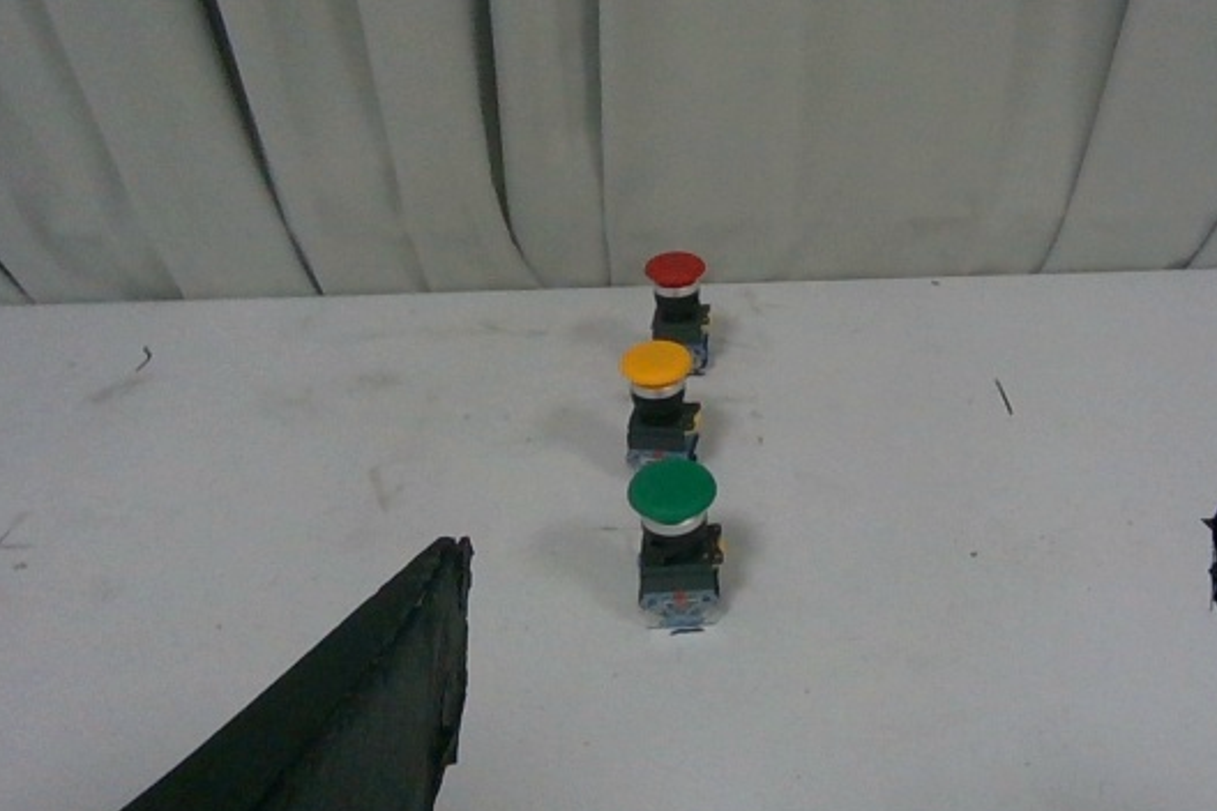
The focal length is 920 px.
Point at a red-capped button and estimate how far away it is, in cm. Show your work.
Location: (674, 268)
Endpoints: (646, 269), (704, 269)
Size in the image = 704 - 646 = 58 px
Actual size: about 3.6 cm
Depth = focal length * actual size / size in the image = 920 * 3.6 / 58 = 57.1 cm
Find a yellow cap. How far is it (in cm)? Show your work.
Location: (653, 365)
Endpoints: (621, 365), (690, 365)
Size in the image = 690 - 621 = 69 px
Actual size: about 3.7 cm
Depth = focal length * actual size / size in the image = 920 * 3.7 / 69 = 49.3 cm
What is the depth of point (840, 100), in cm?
61.9
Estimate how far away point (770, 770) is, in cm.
36.3
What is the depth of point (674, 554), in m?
0.395
